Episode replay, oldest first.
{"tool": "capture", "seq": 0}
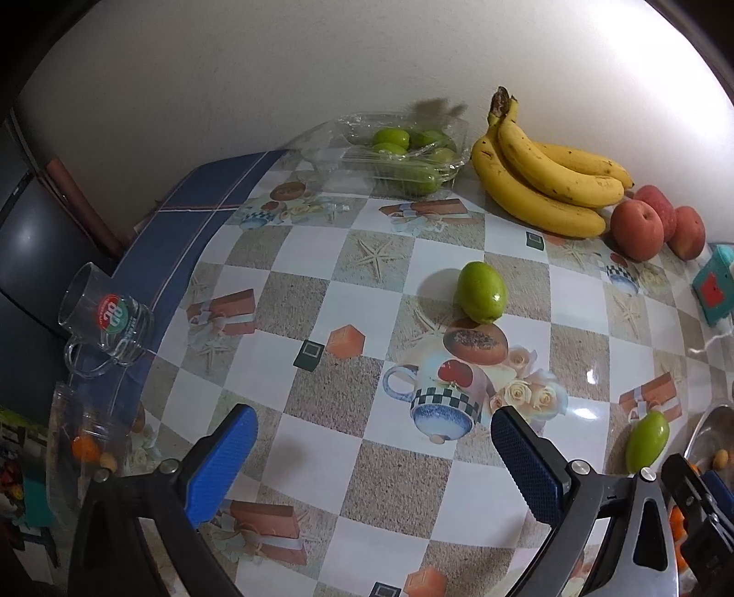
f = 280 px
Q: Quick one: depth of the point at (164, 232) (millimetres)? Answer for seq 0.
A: 363 millimetres, roughly.
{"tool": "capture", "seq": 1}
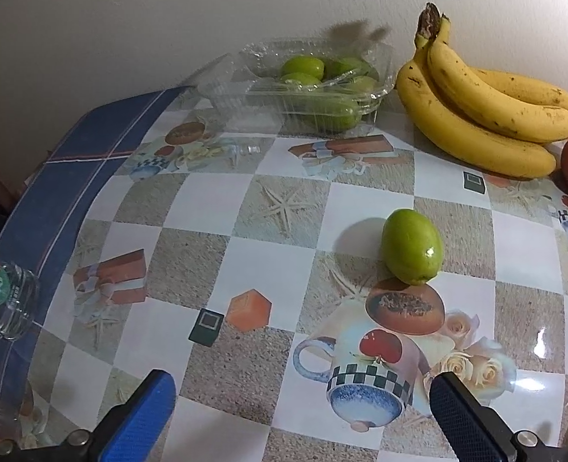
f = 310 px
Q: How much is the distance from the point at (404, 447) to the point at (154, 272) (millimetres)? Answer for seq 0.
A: That's roughly 402 millimetres.
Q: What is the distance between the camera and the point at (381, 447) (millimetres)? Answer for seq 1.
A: I'd estimate 138 millimetres.
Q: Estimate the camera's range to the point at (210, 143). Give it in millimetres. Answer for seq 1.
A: Maybe 315 millimetres.
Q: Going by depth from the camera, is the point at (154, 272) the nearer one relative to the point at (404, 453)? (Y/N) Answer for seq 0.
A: N.
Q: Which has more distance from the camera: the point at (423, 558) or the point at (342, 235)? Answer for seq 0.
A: The point at (342, 235) is the more distant one.
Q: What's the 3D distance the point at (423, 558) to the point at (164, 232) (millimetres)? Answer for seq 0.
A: About 548 millimetres, straight-line.
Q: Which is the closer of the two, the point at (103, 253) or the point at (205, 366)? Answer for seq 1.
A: It's the point at (205, 366).
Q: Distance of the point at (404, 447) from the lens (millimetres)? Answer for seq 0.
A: Its depth is about 187 millimetres.
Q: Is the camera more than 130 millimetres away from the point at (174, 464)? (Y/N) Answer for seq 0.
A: N.
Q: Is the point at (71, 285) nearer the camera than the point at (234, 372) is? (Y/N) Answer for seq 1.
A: N.
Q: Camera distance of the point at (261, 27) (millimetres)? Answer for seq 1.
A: Around 338 millimetres.
